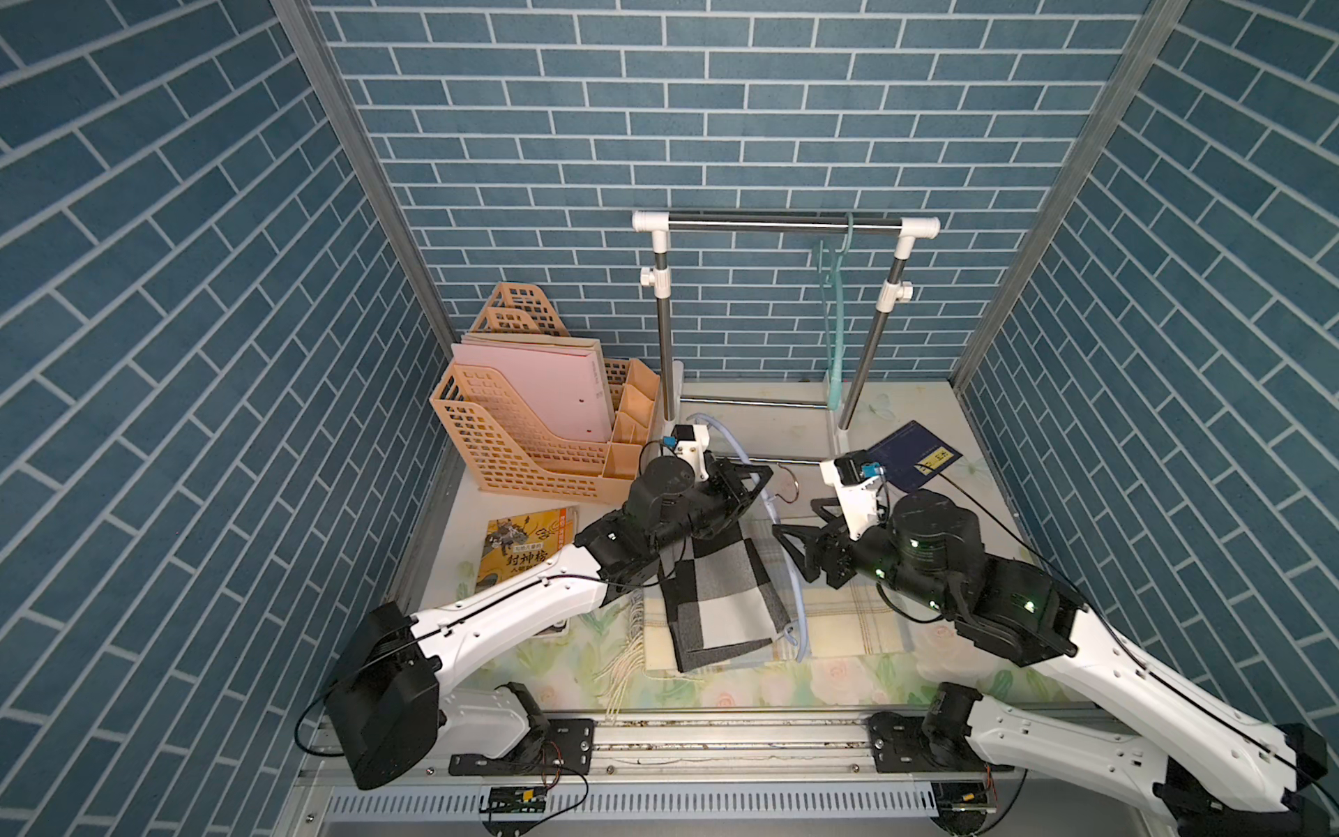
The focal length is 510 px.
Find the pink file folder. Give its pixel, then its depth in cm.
(565, 393), 92.3 cm
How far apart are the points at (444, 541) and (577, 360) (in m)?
0.450
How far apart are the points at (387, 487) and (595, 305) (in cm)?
53.5
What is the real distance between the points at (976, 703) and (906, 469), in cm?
49.8
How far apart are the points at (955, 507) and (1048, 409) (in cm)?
66.1
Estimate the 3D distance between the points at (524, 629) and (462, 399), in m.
0.560
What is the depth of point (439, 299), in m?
1.078
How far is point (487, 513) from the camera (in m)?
1.007
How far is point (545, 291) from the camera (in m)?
1.048
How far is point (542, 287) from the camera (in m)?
1.044
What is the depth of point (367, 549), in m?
0.883
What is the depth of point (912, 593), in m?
0.520
